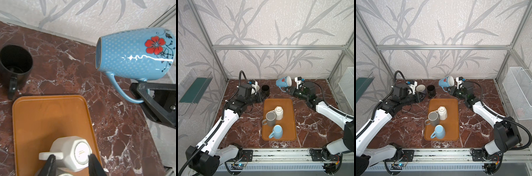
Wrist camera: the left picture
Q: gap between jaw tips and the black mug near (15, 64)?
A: Around 33.4 cm.
